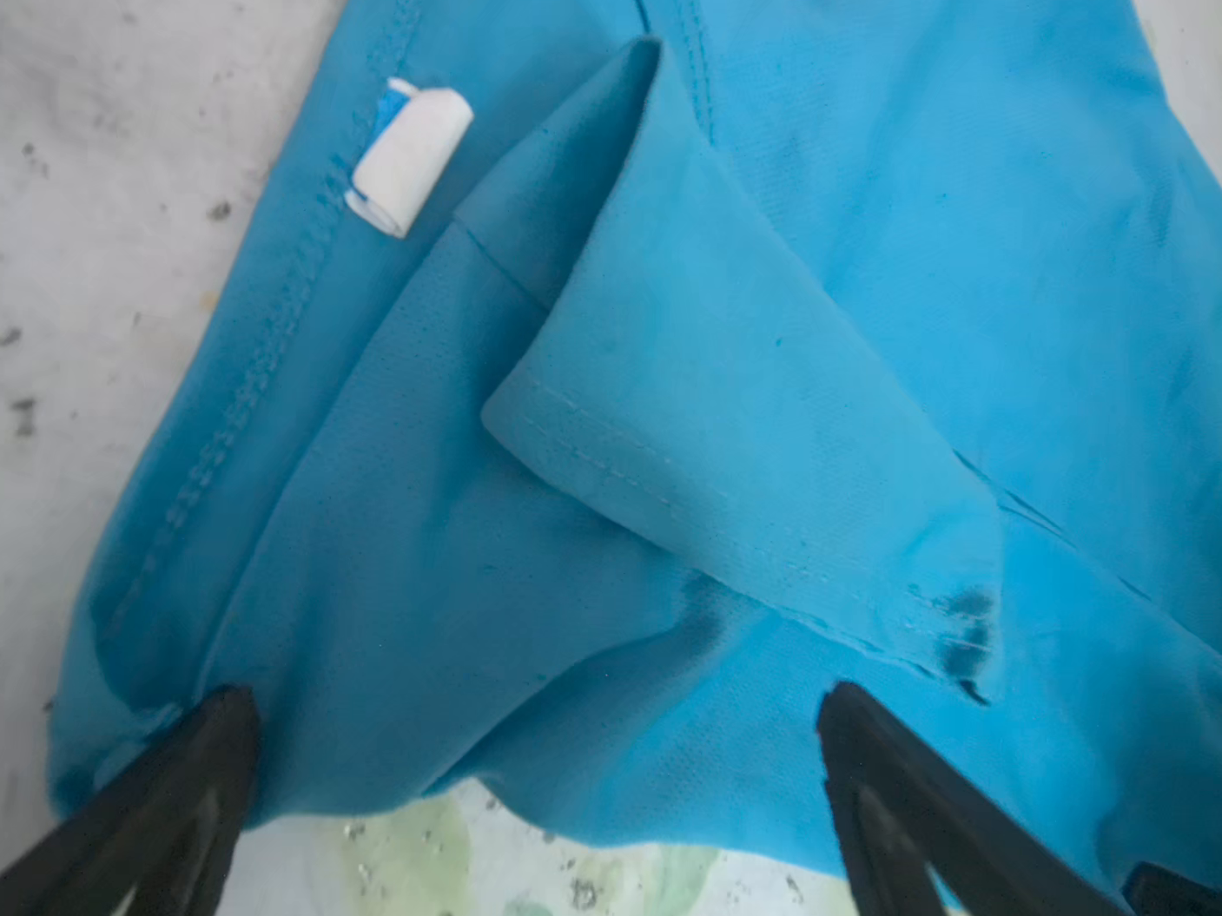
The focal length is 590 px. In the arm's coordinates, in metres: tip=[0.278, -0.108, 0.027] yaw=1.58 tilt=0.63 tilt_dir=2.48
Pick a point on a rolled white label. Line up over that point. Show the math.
Rolled white label: pixel (413, 158)
Going straight down, the gripper lands at: (500, 671)
Gap right in the picture ~ -0.016 m
Gap up in the picture ~ 0.091 m
Picture right, in the arm's axes = (cos(yaw), sin(yaw)) = (cos(1.58), sin(1.58)) = (-0.009, 1.000)
Picture up, in the arm's axes = (-sin(yaw), cos(yaw)) = (-1.000, -0.009)
Move = gap right * picture right + gap up * picture up = -0.016 * (-0.009, 1.000) + 0.091 * (-1.000, -0.009) = (-0.091, -0.017) m
Target = tip + move = (0.278, -0.108) + (-0.091, -0.017) = (0.187, -0.125) m
Distance to move = sqrt((-0.091)**2 + (-0.017)**2) = 0.093 m
Already lined up (within 0.02 m)? 0.093 >= 0.02, so no
